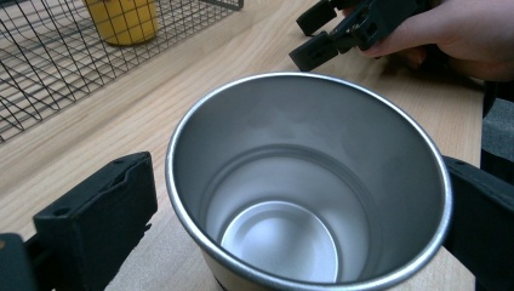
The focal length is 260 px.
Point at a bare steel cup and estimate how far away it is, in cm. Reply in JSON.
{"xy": [309, 189], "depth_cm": 13.6}
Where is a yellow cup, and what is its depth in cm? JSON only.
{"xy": [124, 17], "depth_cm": 23.8}
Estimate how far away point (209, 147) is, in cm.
9.9
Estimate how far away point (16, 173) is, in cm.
16.6
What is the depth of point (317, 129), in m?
0.11
